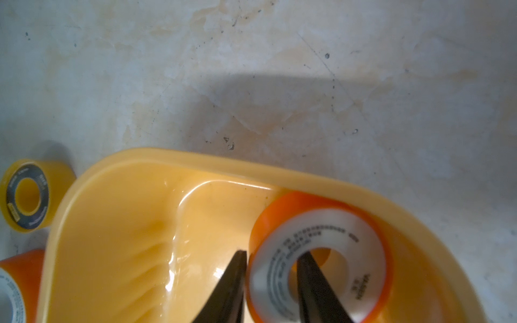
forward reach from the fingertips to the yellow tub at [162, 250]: 0.02 metres
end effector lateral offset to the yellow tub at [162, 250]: Left 0.07 metres
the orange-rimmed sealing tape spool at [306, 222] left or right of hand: Right
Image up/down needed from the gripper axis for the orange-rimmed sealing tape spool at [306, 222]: Up
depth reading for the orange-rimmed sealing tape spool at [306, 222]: 0.07 metres
